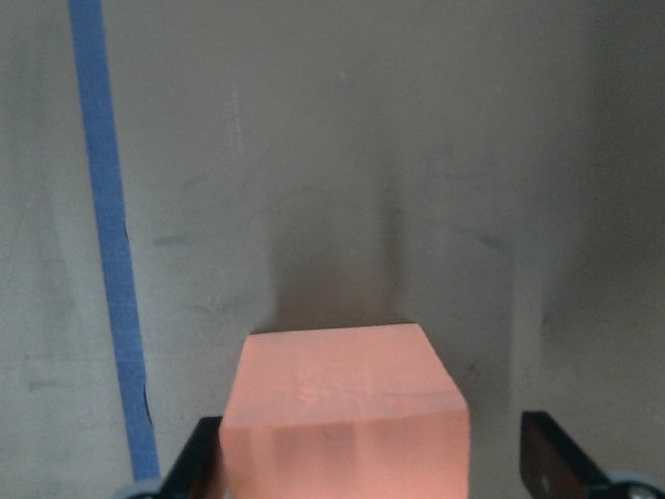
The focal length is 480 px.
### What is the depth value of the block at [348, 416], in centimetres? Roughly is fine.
About 12 centimetres

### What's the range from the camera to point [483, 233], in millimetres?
About 170 millimetres

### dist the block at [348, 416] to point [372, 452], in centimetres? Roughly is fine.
About 1 centimetre

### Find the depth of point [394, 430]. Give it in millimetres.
About 118 millimetres

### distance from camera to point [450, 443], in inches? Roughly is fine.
About 5 inches

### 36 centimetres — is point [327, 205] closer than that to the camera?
Yes

